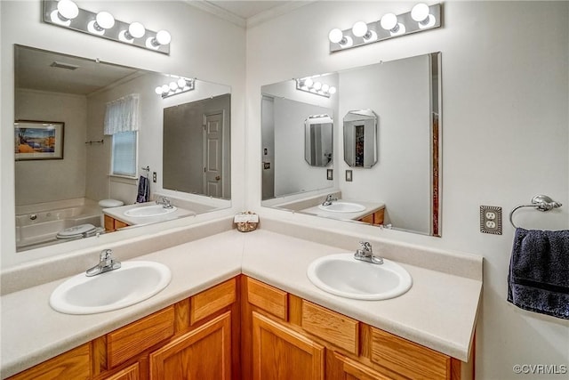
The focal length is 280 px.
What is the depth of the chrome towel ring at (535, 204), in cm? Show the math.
Edges: (511, 224), (560, 202)
Actual span ≈ 21.8 cm
Span in pixels = sqrt((560 - 511)^2 + (224 - 202)^2) = 54 px
Distance = focal length * actual span / span in pixels = 280 * 21.8 / 54 = 113.0 cm
